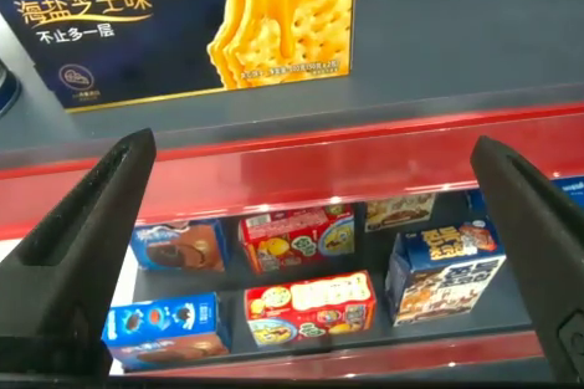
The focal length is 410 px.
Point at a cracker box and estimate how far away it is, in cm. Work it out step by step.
Pixel: (149, 21)
Edge pixels: (10, 26), (351, 26)
Apparent span = 351 - 10 = 341 px
True span ≈ 16.0 cm
Depth = focal length * true span / apparent span = 410 * 16.0 / 341 = 19.2 cm
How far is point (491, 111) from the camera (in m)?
0.213
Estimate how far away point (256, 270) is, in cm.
55.8
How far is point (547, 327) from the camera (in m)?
0.090
